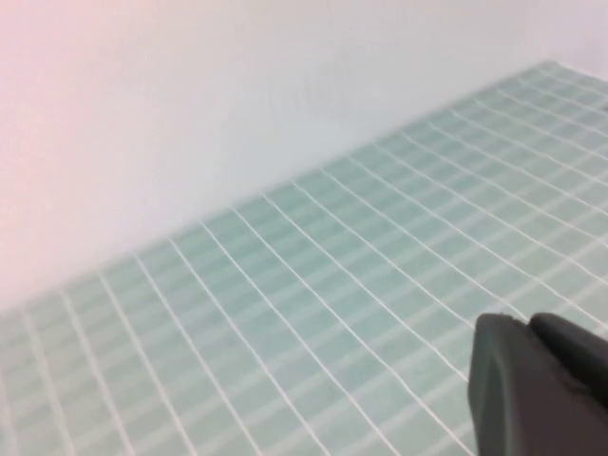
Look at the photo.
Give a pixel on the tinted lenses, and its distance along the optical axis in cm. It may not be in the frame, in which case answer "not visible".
not visible
dist the spot at [179, 37] to the case near [438, 433]? I need it in cm. Just the number. It may not be in the frame, in which case answer "not visible".
not visible
How far is the white wall near [238, 95] from me, looking through this camera? I need it in cm. Just the number. It may not be in the frame, in which case answer "not visible".
68.4
Tell me how far into the scene the spot at [349, 427] sits, measured from the camera. I need it in cm. Just the number.
50.8
